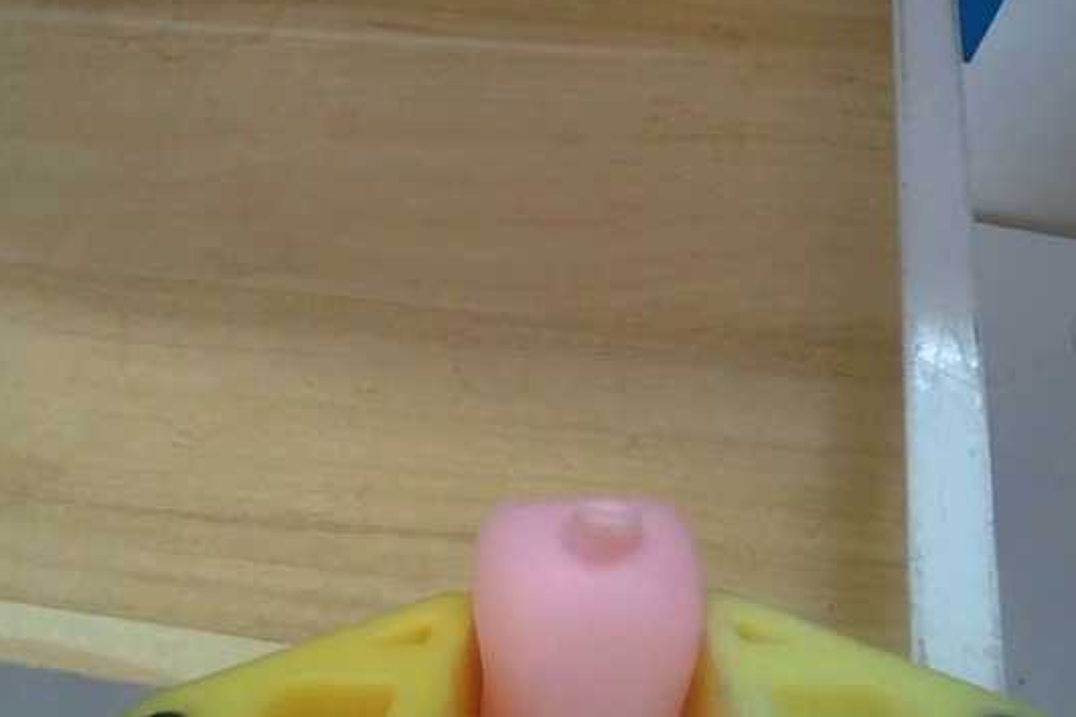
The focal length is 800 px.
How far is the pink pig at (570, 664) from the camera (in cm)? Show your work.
Actual size ~ 2.1 cm
Edge pixels: (481, 662), (693, 667)
Size in the image = sqrt((693 - 481)**2 + (667 - 662)**2) = 212 px
Depth = focal length * actual size / size in the image = 800 * 2.1 / 212 = 7.9 cm
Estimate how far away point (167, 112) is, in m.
0.18
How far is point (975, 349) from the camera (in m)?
0.12
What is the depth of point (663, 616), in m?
0.08
